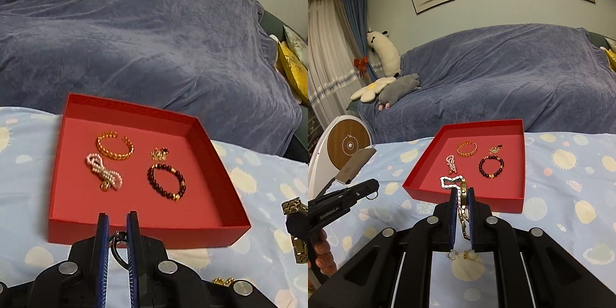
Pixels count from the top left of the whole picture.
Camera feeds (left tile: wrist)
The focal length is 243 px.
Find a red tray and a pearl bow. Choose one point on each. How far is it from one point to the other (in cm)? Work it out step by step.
Red tray: pixel (157, 216), depth ~ 30.5 cm
Pearl bow: pixel (104, 172), depth ~ 32.0 cm
Offset in the image plane ~ 8.9 cm
Depth offset = 32.0 - 30.5 = 1.5 cm
Straight-line distance = sqrt(offset in the image plane**2 + depth offset**2) = sqrt(8.9**2 + 1.5**2) = 9.0 cm
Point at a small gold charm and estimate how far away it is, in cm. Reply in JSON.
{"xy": [159, 153], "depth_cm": 40.1}
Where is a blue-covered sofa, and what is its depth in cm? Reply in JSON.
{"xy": [78, 35], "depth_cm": 77.4}
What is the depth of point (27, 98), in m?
0.763
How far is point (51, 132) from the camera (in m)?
0.369
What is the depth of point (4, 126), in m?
0.344
